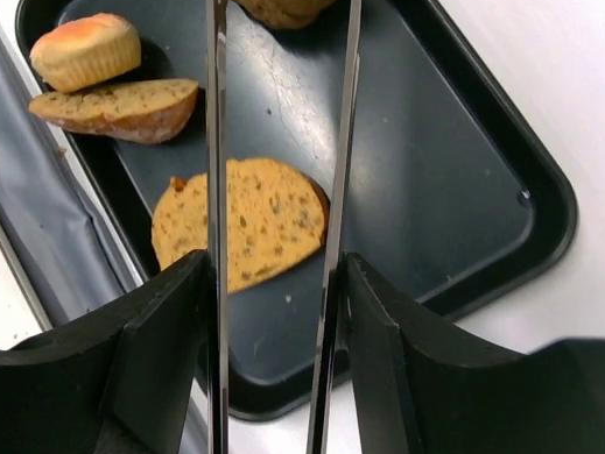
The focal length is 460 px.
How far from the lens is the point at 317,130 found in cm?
28.7

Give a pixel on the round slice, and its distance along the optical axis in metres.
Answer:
(258, 218), 0.274 metres

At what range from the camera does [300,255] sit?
0.884 ft

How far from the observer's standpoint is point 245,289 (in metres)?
0.301

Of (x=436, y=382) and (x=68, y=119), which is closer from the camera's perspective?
(x=436, y=382)

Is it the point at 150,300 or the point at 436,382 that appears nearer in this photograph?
the point at 436,382

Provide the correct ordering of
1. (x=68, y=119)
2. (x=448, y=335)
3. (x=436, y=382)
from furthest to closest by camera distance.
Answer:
1. (x=68, y=119)
2. (x=448, y=335)
3. (x=436, y=382)

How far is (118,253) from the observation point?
322 millimetres

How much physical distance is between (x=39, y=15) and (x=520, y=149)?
0.340 m

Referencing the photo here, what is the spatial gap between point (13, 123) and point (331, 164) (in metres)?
0.239

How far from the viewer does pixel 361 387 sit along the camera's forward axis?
4.39 inches

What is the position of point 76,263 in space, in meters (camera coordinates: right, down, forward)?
(-0.162, 0.026, 0.324)

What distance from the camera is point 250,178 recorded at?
0.274 m

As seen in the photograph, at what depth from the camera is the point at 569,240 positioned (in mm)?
236

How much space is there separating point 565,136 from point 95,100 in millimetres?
278

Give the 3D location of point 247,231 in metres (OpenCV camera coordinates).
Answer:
(-0.033, 0.002, 0.276)

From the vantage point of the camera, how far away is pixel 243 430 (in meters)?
0.306

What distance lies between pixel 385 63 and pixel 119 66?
167mm
